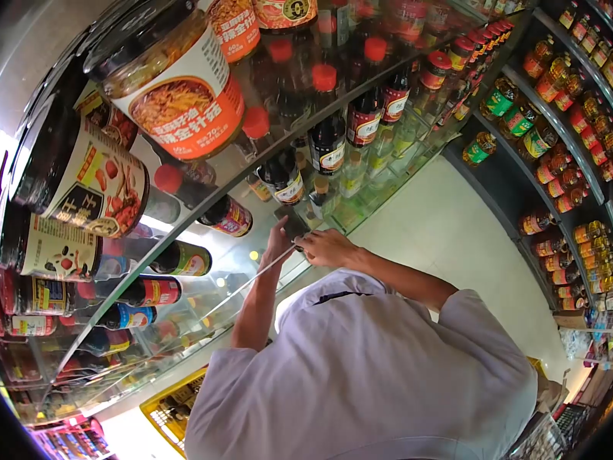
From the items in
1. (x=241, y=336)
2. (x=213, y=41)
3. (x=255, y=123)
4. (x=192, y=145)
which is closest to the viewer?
(x=213, y=41)

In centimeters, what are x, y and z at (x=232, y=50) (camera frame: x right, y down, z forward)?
(-5.9, -13.7, 13.6)

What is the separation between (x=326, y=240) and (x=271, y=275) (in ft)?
0.525

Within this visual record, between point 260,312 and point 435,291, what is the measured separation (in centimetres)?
36.4

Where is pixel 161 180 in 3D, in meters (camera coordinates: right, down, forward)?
(-0.160, -0.051, 0.219)

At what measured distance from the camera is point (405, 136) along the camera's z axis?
63.1 cm

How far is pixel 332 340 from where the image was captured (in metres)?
0.302

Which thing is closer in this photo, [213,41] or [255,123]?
[213,41]

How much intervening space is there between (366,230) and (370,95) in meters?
1.243

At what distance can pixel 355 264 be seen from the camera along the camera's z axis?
48.6 cm

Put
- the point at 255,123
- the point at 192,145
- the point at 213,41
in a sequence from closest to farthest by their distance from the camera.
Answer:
1. the point at 213,41
2. the point at 192,145
3. the point at 255,123

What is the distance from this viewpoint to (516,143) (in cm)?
84.1

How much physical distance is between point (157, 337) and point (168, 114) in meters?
0.850

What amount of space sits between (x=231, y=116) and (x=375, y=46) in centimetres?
24.0

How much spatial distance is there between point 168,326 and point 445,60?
1.163m

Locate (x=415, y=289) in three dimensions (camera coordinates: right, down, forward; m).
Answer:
(0.218, 0.125, 0.429)

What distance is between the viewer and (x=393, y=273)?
1.474 feet

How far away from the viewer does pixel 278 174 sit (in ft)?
1.085

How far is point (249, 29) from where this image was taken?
12.9 centimetres

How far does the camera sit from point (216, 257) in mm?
1027

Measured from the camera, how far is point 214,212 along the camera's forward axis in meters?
0.318

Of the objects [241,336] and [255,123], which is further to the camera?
[241,336]
